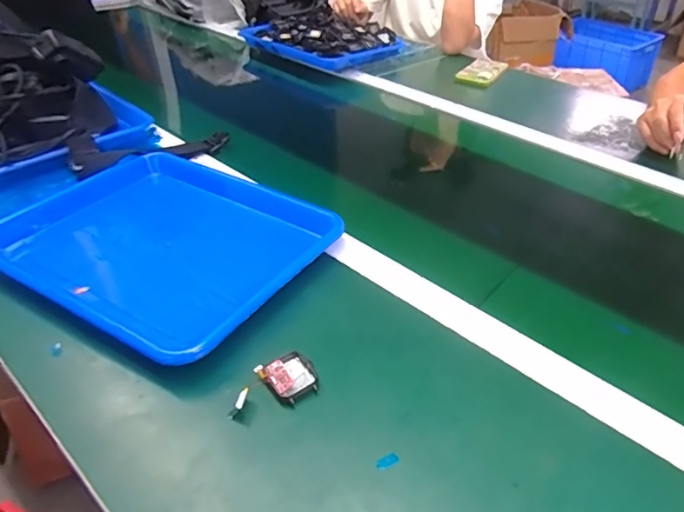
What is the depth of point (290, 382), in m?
0.43
